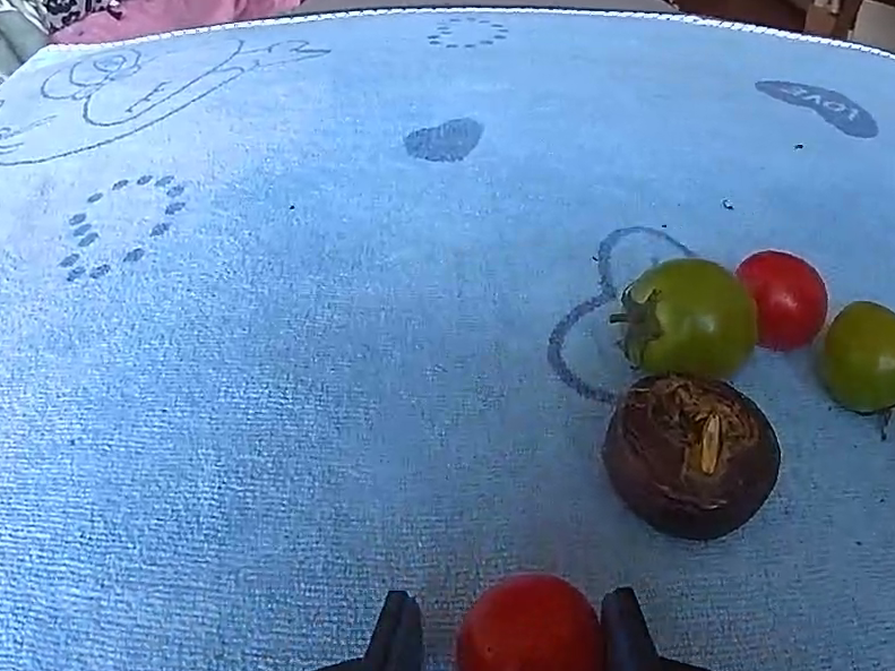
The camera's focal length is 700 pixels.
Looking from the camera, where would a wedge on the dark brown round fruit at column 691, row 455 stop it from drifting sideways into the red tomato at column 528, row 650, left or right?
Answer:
Left
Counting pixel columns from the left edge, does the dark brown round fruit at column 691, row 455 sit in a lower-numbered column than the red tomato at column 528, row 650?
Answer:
No
